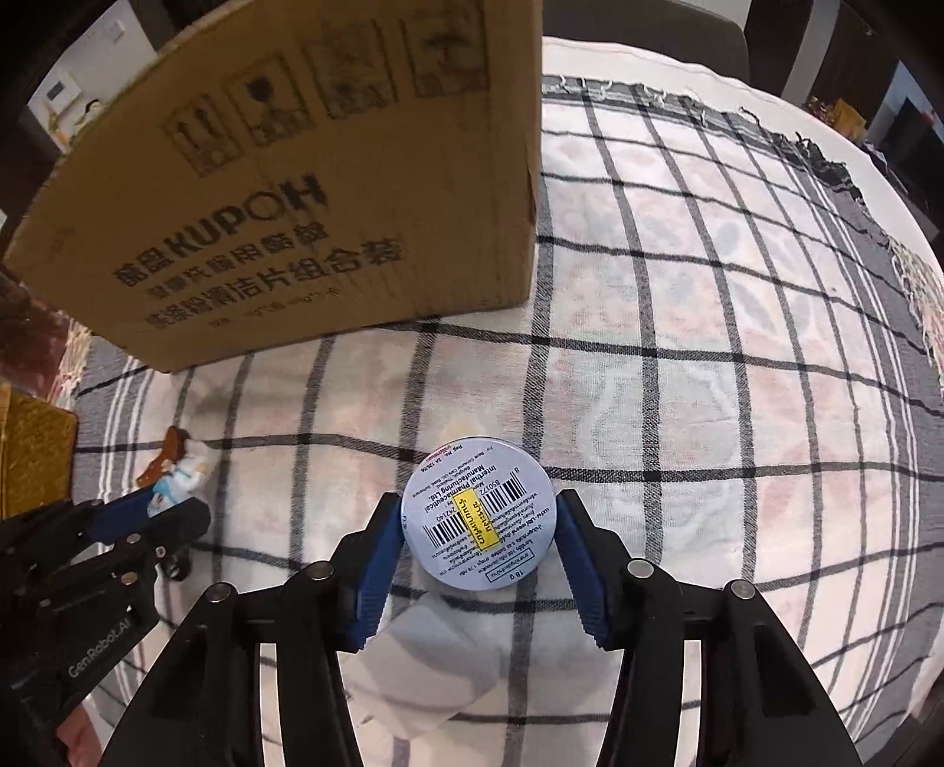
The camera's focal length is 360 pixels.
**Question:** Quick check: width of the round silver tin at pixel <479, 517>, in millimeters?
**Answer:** approx. 47 mm

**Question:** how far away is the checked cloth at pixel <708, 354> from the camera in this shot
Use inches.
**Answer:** approx. 6.0 in

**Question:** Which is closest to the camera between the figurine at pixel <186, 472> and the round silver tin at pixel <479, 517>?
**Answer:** the round silver tin

